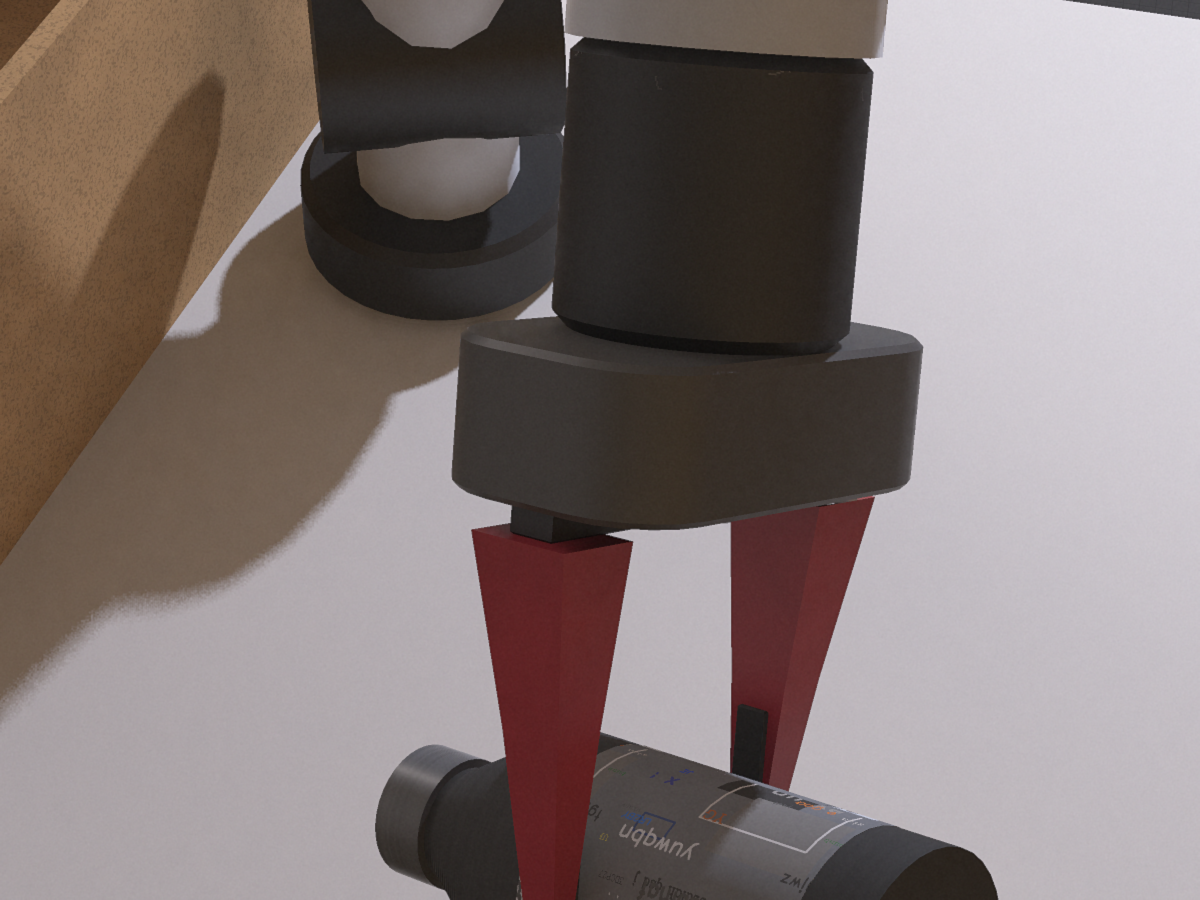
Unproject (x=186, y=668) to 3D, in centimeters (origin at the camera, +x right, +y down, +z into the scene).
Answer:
(-14.0, 7.4, 91.0)

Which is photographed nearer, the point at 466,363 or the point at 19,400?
the point at 466,363

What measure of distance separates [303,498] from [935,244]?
0.275 metres

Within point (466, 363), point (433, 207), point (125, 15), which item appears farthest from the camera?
point (433, 207)

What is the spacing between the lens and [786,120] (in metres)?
0.503

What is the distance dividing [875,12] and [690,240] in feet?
0.187

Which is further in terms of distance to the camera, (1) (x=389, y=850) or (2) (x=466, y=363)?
(1) (x=389, y=850)

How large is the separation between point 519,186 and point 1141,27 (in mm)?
303

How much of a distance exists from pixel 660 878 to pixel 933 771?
1.227ft

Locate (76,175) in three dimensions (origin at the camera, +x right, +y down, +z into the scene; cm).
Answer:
(-17.7, -9.3, 91.0)

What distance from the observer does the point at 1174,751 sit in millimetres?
892

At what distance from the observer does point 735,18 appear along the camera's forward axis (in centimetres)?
49.6

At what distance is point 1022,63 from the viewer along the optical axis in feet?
3.722

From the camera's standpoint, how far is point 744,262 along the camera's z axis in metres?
0.506

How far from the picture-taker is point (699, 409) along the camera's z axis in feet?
1.623

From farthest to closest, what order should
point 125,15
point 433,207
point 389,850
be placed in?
point 433,207 → point 125,15 → point 389,850

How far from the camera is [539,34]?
37.42 inches

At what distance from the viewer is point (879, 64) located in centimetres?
113.3

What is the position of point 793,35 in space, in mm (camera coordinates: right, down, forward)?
(36, -77, 499)

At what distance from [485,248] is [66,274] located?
0.162m

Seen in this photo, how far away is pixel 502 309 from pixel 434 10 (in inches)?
5.56

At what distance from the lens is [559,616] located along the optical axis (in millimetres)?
504

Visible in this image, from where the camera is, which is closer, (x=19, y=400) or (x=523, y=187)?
(x=19, y=400)
